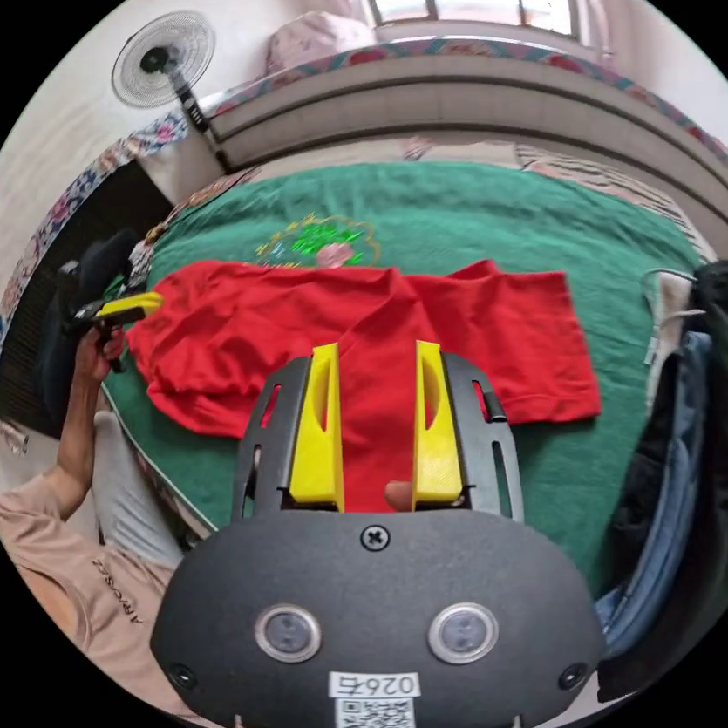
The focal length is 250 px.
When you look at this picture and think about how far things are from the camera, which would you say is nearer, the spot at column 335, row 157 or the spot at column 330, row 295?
spot at column 330, row 295

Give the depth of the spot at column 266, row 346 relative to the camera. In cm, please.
36.7

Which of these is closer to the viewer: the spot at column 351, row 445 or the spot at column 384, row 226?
spot at column 351, row 445

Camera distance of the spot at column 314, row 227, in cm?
49.0

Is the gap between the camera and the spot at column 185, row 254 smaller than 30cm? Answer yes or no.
No.

